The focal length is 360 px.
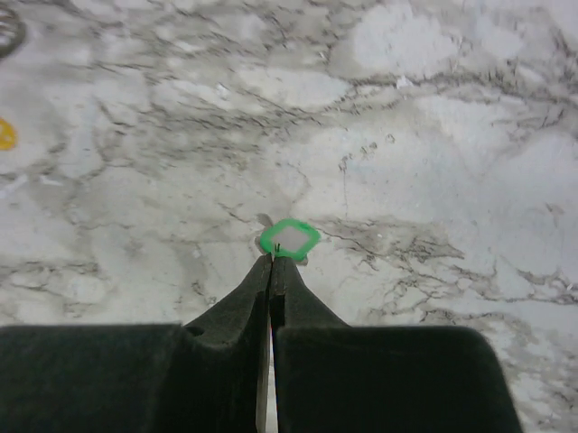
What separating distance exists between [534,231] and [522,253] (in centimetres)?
1.7

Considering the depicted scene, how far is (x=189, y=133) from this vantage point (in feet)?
0.841

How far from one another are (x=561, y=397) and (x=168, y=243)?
33.0 cm

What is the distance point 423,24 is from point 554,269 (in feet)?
0.635

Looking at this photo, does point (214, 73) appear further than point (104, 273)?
No

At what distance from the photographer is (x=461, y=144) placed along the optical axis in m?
0.239

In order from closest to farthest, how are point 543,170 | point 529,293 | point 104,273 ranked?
point 543,170
point 529,293
point 104,273

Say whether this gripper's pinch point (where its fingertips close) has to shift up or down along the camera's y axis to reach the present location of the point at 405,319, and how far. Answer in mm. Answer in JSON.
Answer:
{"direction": "down", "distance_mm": 60}

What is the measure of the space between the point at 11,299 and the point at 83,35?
0.755 ft

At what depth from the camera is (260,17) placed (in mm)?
234

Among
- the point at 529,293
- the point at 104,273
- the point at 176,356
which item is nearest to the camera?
the point at 176,356

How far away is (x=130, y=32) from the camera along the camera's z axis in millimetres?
244

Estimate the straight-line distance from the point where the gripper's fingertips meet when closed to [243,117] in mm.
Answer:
137

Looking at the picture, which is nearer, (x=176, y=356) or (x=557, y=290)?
(x=176, y=356)

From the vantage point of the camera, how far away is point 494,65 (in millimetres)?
226

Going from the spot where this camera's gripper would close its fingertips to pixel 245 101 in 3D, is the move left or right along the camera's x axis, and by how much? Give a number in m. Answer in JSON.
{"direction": "left", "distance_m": 0.025}

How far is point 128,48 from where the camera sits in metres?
0.247

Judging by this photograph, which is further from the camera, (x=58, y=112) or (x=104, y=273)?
(x=104, y=273)

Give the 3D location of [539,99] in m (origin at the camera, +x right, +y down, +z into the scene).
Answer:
(0.162, -0.077, 0.228)

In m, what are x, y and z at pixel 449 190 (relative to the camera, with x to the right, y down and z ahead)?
(0.111, -0.019, 0.247)

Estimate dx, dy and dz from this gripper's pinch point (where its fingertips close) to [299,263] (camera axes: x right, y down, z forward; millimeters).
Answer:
(13, 17, 122)

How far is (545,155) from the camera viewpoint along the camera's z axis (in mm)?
235

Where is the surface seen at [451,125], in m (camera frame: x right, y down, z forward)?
(0.108, -0.062, 0.237)

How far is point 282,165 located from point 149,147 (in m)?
0.100

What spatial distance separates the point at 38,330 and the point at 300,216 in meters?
0.231

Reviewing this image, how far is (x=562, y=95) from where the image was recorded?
0.226 meters

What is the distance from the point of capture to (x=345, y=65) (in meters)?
0.235
